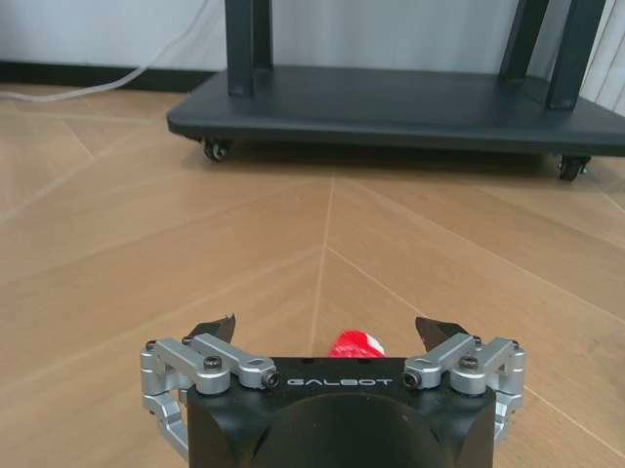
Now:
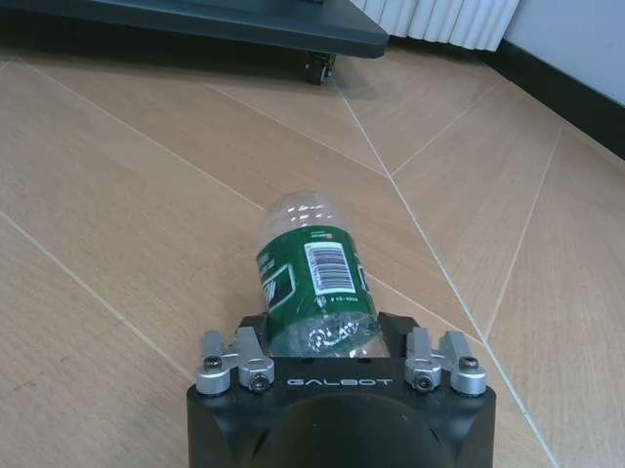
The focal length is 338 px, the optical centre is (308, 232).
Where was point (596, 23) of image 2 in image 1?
out of view
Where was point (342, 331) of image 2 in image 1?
out of view
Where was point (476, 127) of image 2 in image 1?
out of view
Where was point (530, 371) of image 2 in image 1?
out of view
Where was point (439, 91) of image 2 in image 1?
out of view
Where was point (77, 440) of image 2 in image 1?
out of view
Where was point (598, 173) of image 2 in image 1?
out of view
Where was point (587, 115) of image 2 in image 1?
out of view
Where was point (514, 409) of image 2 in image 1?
out of view
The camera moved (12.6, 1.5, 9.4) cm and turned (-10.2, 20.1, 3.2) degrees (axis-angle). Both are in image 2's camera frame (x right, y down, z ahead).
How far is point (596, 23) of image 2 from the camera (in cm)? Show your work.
In image 1: out of view, so can't triangulate
Estimated depth ≈ 55.0 cm
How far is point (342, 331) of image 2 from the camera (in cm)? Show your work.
In image 1: out of view, so can't triangulate
Estimated depth ≈ 13.7 cm
